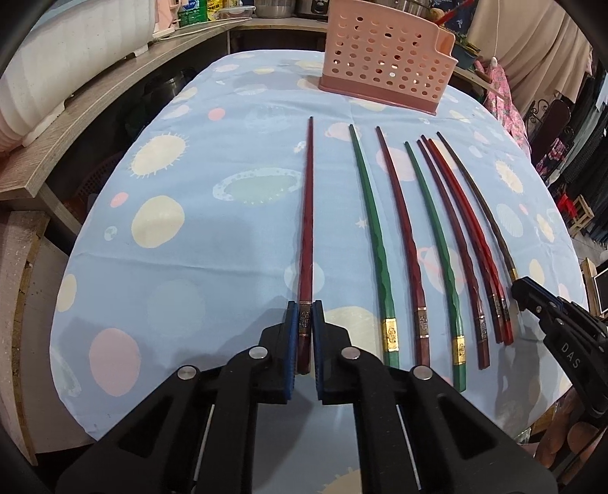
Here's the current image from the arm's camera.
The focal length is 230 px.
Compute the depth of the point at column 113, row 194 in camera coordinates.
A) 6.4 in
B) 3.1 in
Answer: A)
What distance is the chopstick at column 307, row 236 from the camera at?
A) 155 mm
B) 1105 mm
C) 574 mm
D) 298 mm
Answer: A)
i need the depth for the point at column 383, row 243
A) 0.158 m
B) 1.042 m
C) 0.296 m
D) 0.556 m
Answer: A)
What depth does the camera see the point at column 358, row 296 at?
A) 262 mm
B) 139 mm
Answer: B)
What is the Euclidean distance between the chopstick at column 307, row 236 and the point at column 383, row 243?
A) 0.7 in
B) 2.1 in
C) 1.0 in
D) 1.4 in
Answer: B)
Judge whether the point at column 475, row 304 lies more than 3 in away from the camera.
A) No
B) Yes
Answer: B)
